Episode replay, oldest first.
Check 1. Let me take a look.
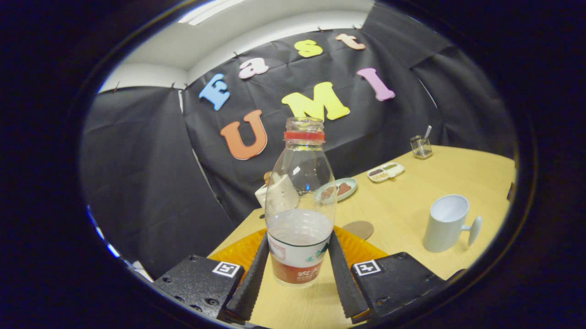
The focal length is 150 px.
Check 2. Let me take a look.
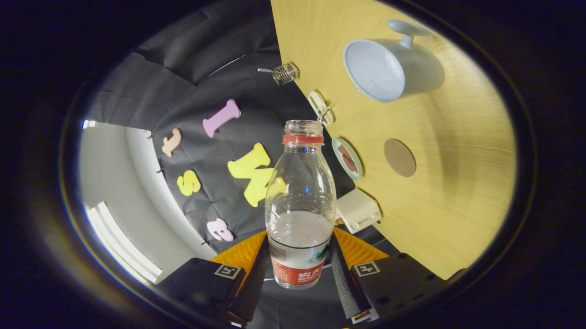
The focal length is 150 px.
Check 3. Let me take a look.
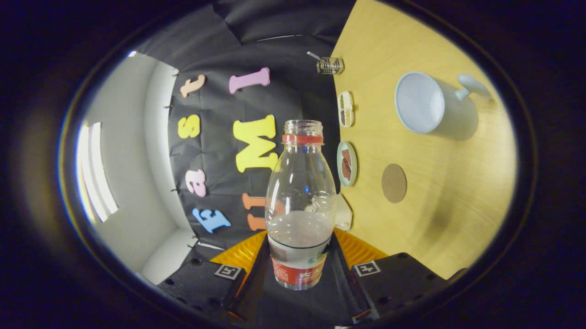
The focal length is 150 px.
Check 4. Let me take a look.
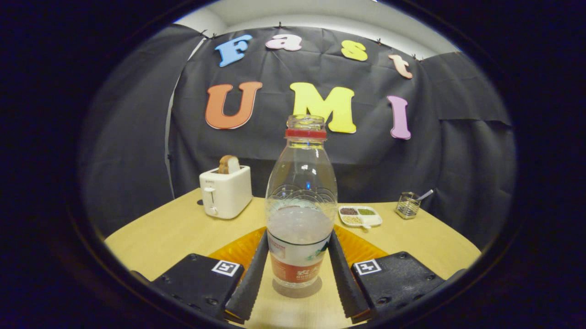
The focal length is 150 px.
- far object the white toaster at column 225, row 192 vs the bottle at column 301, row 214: The white toaster.
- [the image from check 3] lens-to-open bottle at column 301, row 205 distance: 100 mm.
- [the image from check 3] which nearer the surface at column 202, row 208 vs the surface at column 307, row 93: The surface at column 307, row 93.
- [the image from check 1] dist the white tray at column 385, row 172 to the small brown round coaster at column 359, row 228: 392 mm.
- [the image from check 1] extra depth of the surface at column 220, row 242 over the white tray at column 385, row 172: 186 mm.
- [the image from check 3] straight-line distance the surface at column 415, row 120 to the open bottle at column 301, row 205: 160 mm.
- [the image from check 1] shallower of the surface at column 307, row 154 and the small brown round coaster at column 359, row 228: The surface at column 307, row 154.
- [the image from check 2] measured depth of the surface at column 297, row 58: 456 mm.
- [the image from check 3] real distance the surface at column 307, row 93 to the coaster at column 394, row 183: 708 mm.
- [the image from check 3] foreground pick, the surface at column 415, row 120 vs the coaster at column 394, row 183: The surface at column 415, row 120.
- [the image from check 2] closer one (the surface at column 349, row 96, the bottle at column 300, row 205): The bottle at column 300, row 205.
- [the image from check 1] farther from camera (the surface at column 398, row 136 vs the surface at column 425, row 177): The surface at column 398, row 136.
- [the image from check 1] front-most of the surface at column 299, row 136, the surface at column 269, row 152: The surface at column 299, row 136.
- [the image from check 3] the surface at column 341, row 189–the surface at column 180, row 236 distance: 1776 mm.
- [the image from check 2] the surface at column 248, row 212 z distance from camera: 951 mm.
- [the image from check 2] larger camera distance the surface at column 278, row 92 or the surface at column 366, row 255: The surface at column 278, row 92.
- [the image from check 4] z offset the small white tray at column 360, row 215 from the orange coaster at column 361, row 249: 413 mm.
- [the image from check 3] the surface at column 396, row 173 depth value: 314 mm.
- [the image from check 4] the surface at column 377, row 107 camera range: 685 mm.
